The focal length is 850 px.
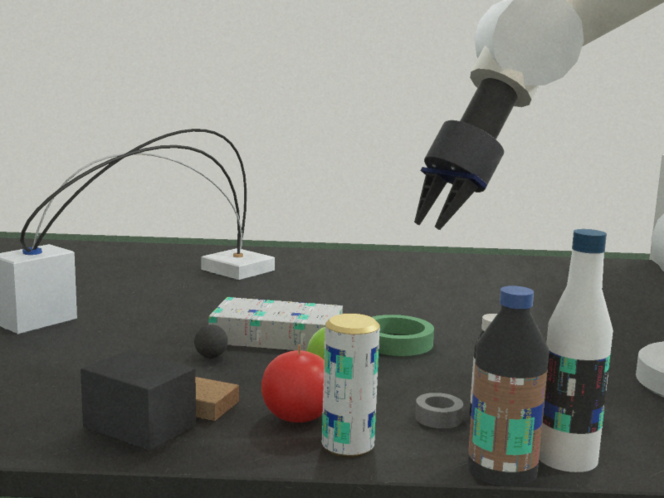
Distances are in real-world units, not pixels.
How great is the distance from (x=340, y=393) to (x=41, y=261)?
21.38 inches

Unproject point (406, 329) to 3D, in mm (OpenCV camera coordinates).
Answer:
(105, 114, 1195)

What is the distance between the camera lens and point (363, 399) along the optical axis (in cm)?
82.0

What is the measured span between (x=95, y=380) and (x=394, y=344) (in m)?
0.409

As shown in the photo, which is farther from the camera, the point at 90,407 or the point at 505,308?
the point at 90,407

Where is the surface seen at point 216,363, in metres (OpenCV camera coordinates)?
(-0.146, 0.145, 1.067)

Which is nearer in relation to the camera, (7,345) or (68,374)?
(68,374)

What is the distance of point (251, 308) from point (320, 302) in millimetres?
194

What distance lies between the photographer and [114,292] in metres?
1.354

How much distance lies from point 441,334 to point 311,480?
0.456 meters

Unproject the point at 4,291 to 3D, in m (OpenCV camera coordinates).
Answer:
(-0.445, 0.058, 1.152)

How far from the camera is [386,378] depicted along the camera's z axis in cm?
103.6

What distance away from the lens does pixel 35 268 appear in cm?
115.1

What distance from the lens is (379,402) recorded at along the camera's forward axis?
967 mm

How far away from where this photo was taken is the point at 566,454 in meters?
0.817

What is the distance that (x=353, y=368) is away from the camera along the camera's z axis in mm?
809

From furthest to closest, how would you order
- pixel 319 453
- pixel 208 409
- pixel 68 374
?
pixel 68 374 → pixel 208 409 → pixel 319 453

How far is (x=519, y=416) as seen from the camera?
772mm

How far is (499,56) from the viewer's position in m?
0.975

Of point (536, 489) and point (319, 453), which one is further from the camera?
point (319, 453)

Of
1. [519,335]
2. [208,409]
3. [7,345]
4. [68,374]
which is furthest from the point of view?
[7,345]

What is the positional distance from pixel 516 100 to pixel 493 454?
43.8 centimetres

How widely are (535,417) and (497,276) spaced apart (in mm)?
755
